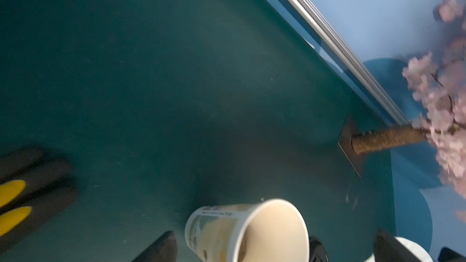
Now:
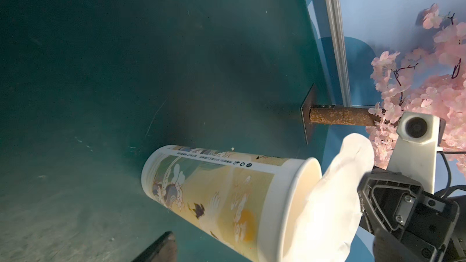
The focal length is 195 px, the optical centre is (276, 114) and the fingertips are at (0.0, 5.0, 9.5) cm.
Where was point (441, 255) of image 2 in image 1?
out of view
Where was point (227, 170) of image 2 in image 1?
[218, 221]
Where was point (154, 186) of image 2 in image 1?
[189, 240]
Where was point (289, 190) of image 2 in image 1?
[241, 230]
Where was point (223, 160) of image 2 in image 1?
[220, 213]
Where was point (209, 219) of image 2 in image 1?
[209, 261]
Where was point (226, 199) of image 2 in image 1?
[215, 243]
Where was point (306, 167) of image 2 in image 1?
[263, 208]
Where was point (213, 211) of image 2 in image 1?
[210, 254]
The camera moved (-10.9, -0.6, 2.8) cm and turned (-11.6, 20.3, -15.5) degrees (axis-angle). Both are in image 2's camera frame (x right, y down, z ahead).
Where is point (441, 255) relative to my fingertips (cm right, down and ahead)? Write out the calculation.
In image 1: out of view, so can't triangulate
Estimated depth ≈ 17.6 cm
Right of the camera ≈ 15.0 cm
Down from the camera ≈ 11.9 cm
From the fingertips = (right, down, depth) - fingertips = (15.0, 11.9, 17.6) - (0.0, 5.0, 9.5) = (15.0, 6.9, 8.1) cm
Between the fingers? no
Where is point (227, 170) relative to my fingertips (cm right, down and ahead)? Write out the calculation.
In image 1: (218, 221)
Lens distortion: small
With the camera's turn undone = (218, 221) rotated by (11.6, -20.3, 15.5) degrees = (113, 160)
Disparity in x = 113 - 227 = -114 px
Pixels from centre = 113 - 276 = -163 px
Depth = (focal length × move right - pixels from centre × move ahead) / disparity = (195 × (-10.9) - (-163) × 2.8) / (-114) = (-2125.5 - (-456.4)) / (-114) = -1669.1 / (-114) = 14.6 cm
Right of the camera ≈ -3.6 cm
Down from the camera ≈ 3.9 cm
From the fingertips = (right, down, depth) - fingertips = (-3.6, 3.9, 14.6) - (0.0, 5.0, 9.5) = (-3.6, -1.1, 5.1) cm
Between the fingers? no
